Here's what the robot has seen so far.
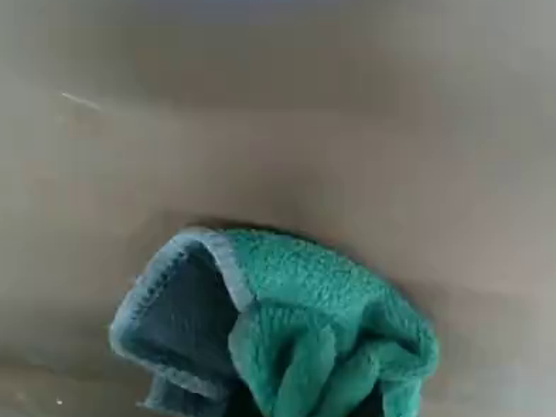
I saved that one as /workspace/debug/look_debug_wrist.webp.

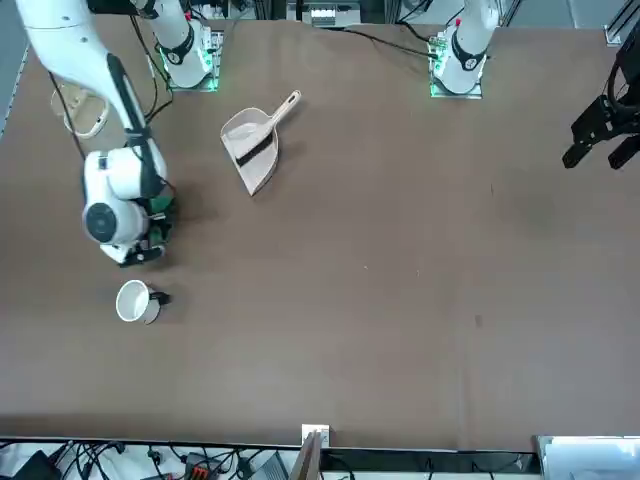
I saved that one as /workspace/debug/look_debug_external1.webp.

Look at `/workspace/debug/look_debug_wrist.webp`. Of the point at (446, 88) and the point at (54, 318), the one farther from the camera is the point at (54, 318).
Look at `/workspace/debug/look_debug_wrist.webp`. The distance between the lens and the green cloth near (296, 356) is 12.6 cm.
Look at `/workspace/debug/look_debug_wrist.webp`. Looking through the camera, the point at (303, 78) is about 12.8 cm away.
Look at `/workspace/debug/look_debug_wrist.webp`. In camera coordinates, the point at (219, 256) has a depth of 13.5 cm.
